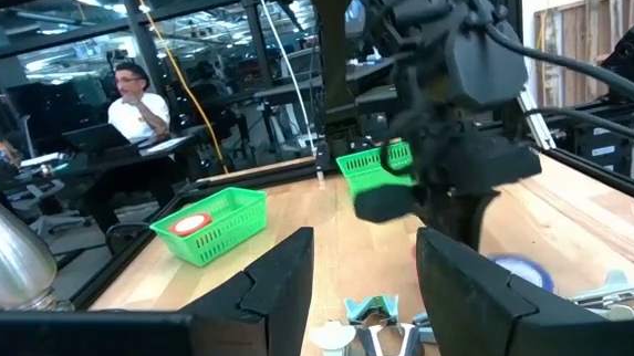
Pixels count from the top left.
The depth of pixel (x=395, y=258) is 43.5 centimeters.
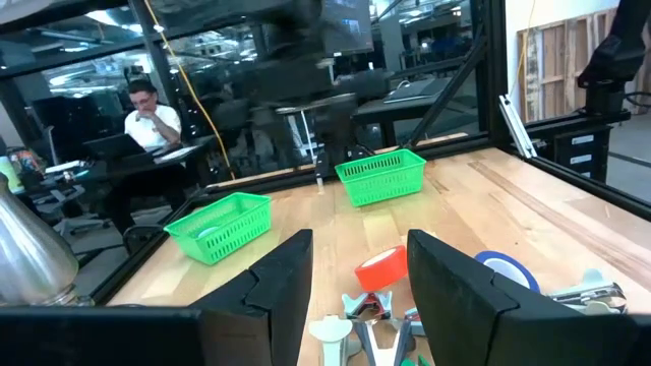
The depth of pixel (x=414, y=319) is 31.3 centimeters.
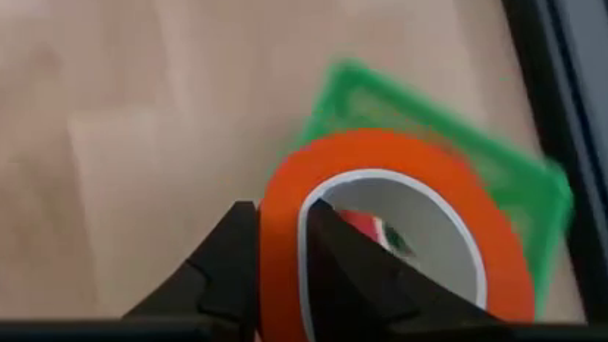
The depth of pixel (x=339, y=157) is 10.7 centimeters.
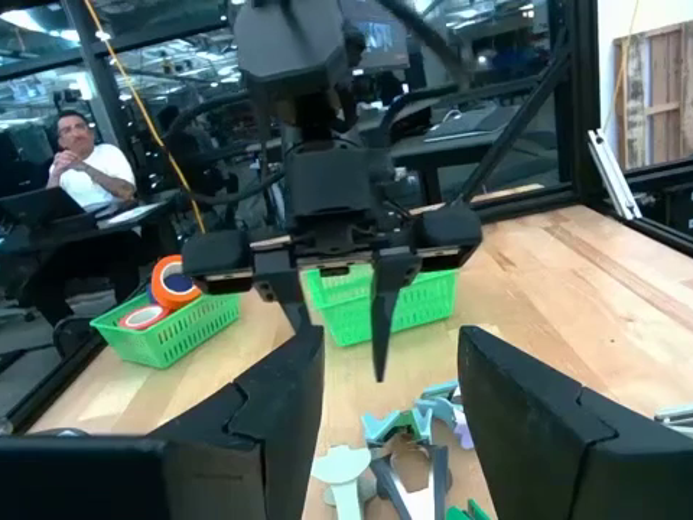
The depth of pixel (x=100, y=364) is 58.3 centimeters.
